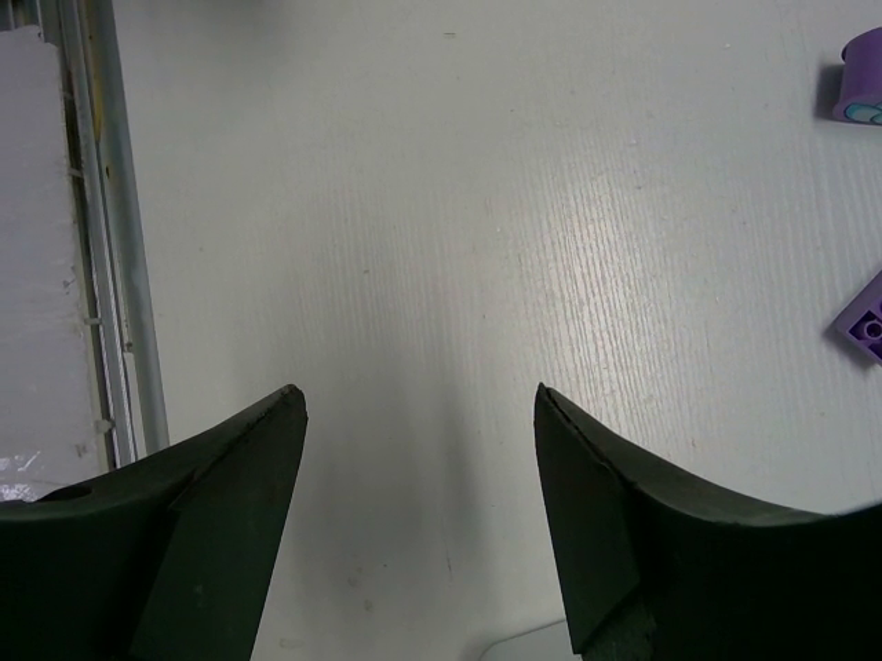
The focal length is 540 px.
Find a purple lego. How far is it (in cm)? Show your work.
Pixel: (859, 103)
Opposite edges: (857, 37), (857, 121)
Span in the image = 121 - 37 = 84 px
Physical span ~ 3.9 cm
Distance from the camera = focal length * physical span / span in the image = 540 * 3.9 / 84 = 25.1 cm
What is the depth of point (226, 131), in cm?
32.2
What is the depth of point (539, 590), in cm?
29.7
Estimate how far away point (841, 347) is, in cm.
28.2
